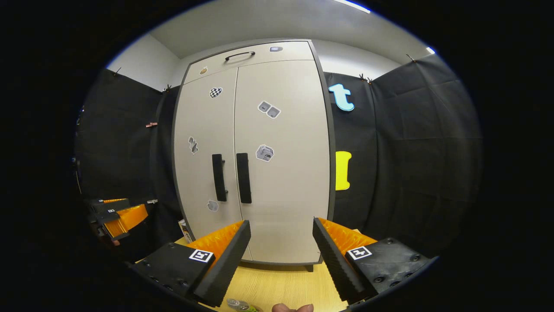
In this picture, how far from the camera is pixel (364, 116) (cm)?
~91.7 centimetres

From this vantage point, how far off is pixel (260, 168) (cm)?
~35.4 centimetres

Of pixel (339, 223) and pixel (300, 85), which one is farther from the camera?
pixel (339, 223)

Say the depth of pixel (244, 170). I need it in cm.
~32.6 centimetres

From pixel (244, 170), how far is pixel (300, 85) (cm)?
~30.4 centimetres

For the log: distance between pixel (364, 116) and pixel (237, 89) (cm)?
~100.7 centimetres

